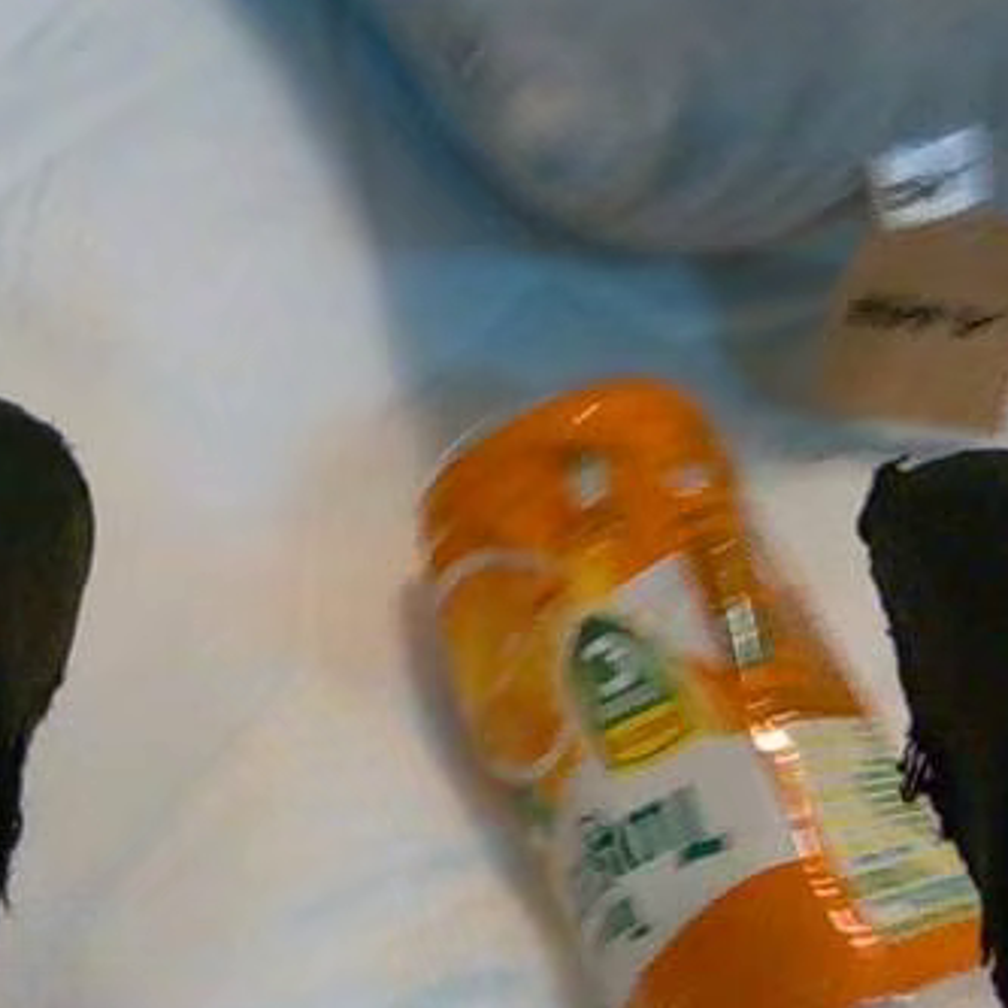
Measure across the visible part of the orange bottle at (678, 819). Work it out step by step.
Actual size ≈ 5.3 cm
Edges: (549, 882), (877, 724)
Size in pixels = √((877 - 549)² + (882 - 724)²) = 364 px
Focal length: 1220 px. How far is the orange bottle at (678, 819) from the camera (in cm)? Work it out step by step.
Depth = focal length × actual size / size in pixels = 1220 × 5.3 / 364 = 17.8 cm
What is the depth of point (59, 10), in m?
0.344
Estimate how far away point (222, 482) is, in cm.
24.9
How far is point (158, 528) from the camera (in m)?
0.242
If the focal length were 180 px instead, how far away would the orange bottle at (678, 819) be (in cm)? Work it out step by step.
Depth = focal length × actual size / size in pixels = 180 × 5.3 / 364 = 2.6 cm
